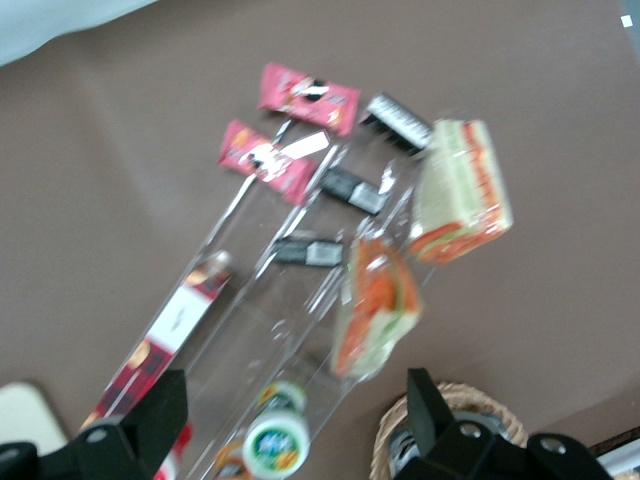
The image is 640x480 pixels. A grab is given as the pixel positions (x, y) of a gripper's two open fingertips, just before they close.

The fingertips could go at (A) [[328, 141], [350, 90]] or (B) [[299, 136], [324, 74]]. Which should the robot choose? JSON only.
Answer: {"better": "B", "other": "off_balance"}

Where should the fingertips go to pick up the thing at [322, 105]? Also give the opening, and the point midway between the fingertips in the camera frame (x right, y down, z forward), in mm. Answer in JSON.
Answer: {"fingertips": [[300, 131], [318, 78]], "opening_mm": 72, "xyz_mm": [-19, -178, 504]}

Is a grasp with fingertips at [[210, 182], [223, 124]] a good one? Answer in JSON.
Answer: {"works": false, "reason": "slips"}

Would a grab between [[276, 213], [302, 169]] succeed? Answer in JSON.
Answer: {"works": false, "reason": "finger_hits_object"}

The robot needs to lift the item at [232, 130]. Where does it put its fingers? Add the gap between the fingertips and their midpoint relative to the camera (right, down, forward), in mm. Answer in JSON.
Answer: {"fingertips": [[256, 186], [280, 141]], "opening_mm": 68, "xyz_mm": [-74, -101, 508]}

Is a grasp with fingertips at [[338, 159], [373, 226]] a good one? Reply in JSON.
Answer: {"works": false, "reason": "blocked"}

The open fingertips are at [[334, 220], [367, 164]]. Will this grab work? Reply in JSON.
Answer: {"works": true}

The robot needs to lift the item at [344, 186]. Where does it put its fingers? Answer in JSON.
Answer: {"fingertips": [[339, 213], [360, 171]]}

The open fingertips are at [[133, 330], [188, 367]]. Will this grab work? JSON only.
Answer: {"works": true}

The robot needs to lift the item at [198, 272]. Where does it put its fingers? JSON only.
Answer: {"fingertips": [[142, 330], [184, 359]]}

